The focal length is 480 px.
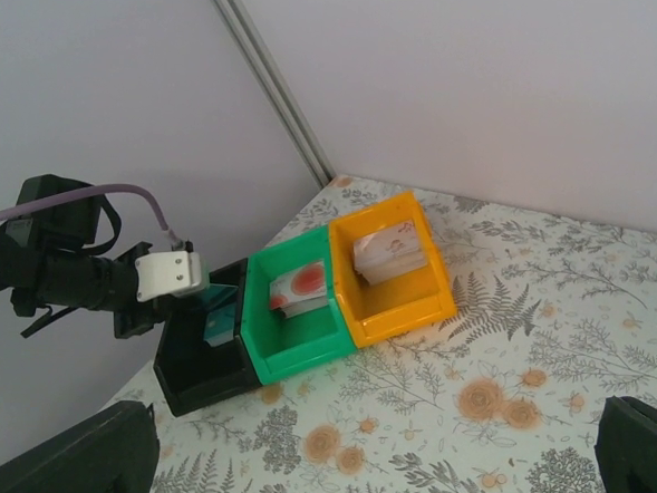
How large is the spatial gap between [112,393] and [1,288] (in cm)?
37.1

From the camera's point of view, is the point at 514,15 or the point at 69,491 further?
the point at 514,15

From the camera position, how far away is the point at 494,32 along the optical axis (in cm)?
46.6

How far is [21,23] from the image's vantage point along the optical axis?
591 mm

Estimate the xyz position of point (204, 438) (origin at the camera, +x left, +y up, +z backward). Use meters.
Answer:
(0.147, -0.230, -0.580)

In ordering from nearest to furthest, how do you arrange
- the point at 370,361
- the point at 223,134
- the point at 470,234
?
the point at 370,361 < the point at 470,234 < the point at 223,134

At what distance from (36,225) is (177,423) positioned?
0.29m

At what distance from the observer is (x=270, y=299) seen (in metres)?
0.65

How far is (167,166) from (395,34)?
385 millimetres

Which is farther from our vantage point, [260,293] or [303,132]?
[303,132]

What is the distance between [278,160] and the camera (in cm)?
85.3

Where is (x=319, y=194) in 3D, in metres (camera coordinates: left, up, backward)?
(0.014, 0.093, -0.867)

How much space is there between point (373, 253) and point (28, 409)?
52.5cm

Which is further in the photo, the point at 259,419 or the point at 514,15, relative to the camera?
the point at 259,419

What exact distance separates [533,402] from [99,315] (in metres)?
0.60

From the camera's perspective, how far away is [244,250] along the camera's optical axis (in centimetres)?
85.5

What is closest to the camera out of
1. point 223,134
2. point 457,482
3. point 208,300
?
point 457,482

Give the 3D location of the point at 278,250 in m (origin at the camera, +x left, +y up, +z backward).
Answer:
(0.067, -0.006, -0.662)

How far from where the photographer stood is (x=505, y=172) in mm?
594

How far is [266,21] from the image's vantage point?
711mm

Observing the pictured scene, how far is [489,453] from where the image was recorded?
1.357ft

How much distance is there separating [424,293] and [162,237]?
416 mm

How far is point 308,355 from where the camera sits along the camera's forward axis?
54.8 centimetres
